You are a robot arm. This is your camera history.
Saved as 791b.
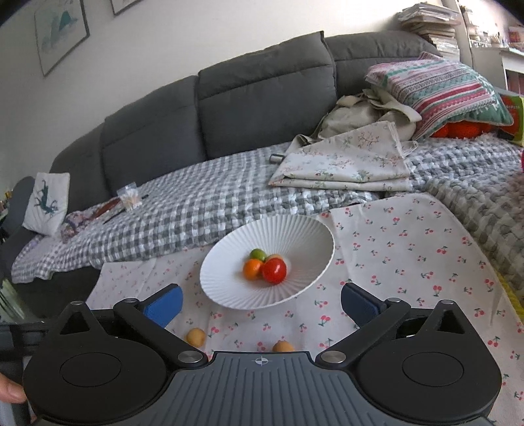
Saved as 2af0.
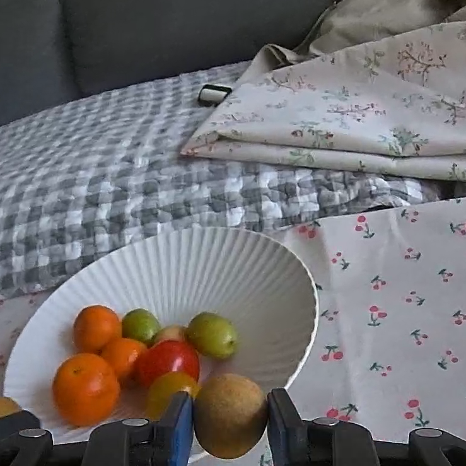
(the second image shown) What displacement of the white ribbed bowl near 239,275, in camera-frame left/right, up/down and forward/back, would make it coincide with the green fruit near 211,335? Left 1.8 cm; down 3.8 cm; back 4.8 cm.
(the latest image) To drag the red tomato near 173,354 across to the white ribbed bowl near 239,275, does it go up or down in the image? Up.
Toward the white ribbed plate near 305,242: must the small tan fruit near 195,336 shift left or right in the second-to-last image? Right.
